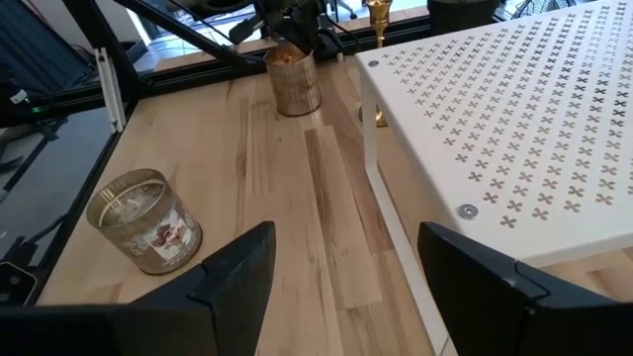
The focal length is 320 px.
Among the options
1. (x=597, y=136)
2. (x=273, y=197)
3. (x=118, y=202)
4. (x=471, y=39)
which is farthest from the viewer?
(x=273, y=197)

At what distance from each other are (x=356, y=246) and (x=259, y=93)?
0.376m

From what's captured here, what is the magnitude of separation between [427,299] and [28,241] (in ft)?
1.445

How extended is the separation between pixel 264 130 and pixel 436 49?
297 mm

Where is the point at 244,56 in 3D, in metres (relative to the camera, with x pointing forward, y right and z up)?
(0.637, -0.156, 0.241)

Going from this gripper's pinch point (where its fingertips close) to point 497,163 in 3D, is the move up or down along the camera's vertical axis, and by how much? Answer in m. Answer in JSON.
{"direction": "up", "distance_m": 0.026}

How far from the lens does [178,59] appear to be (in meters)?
0.744

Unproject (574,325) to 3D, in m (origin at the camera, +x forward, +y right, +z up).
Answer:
(0.049, 0.039, -0.023)

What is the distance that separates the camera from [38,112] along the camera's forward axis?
0.641m

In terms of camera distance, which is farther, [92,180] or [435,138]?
[92,180]

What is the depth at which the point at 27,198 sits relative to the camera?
0.469 m

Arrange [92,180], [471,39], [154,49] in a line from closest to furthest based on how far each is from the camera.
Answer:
1. [471,39]
2. [92,180]
3. [154,49]

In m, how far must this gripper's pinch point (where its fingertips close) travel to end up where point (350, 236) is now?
0.241

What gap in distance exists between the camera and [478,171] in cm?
17.8

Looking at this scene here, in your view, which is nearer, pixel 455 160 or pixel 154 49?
pixel 455 160

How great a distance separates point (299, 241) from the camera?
0.350 m

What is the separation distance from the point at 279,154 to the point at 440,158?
11.88 inches

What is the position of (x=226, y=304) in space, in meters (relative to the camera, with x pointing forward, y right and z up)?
(0.065, -0.019, -0.026)

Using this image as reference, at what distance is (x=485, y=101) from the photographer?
0.731 feet

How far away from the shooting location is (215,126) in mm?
536

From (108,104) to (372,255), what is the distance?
54.5 centimetres

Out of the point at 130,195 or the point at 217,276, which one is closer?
the point at 217,276

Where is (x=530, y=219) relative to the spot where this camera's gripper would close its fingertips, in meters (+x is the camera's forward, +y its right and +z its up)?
(0.043, 0.089, -0.001)

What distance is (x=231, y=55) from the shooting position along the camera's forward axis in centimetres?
62.6

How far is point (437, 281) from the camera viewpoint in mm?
92

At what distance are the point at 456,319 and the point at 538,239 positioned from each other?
0.289ft

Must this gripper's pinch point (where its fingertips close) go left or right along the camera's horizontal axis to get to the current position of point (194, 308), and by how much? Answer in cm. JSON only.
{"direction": "left", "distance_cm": 3.3}
